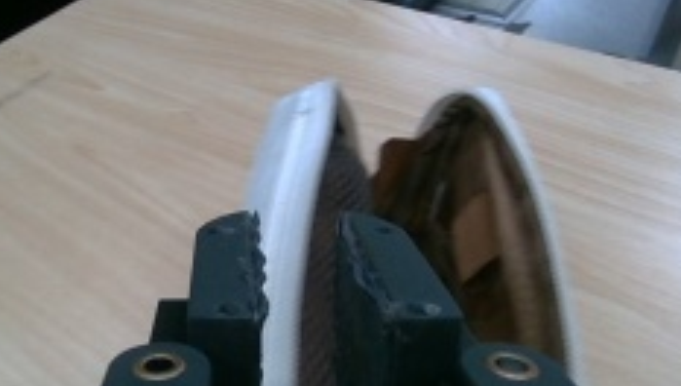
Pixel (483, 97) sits 217 mm from the camera.
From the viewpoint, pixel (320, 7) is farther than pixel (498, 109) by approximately 291 mm.
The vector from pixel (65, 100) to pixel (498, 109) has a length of 315 mm.
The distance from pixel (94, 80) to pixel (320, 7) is 182 mm.
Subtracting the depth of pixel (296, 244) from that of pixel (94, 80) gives 276 mm.
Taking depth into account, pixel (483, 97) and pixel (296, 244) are 92 mm apart.
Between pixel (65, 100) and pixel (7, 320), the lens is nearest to pixel (7, 320).
